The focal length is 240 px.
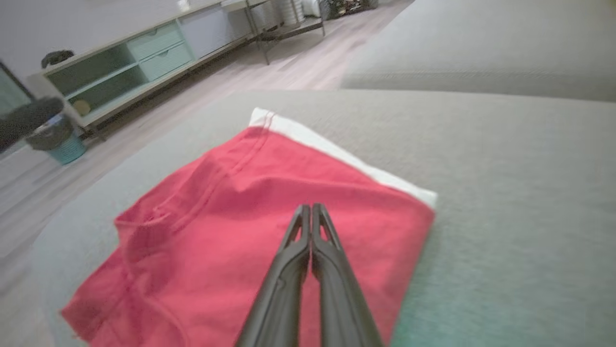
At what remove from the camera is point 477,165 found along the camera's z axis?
0.190 m

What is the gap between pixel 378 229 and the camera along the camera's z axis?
5.36 inches

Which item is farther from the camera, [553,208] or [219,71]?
[219,71]

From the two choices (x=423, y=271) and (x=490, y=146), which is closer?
(x=423, y=271)

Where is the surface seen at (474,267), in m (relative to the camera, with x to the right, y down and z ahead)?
(0.098, 0.044, 0.138)

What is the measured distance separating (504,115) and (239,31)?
2.687 meters

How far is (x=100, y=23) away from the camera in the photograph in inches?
65.06

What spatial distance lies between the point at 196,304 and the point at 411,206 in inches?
5.11

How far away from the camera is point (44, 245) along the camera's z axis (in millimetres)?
310

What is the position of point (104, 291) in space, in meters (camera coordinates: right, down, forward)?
(-0.121, 0.059, 0.137)

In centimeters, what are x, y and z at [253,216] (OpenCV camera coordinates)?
(-3.3, 1.4, 14.5)

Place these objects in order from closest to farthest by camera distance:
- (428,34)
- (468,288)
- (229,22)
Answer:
(468,288), (428,34), (229,22)

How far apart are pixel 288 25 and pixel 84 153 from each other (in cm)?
257.4

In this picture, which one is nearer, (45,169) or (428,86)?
(428,86)

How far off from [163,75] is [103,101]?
0.479m

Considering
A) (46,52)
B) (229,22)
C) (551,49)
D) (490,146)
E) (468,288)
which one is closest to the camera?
(468,288)

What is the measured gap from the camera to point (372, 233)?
0.135 metres

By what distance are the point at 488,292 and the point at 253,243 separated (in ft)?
0.434

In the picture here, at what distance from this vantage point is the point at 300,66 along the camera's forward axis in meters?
1.741

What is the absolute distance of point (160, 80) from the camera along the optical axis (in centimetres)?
182.6

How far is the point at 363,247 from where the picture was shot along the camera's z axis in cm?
13.1

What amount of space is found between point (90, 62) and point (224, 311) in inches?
90.61

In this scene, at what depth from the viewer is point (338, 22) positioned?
252.1cm
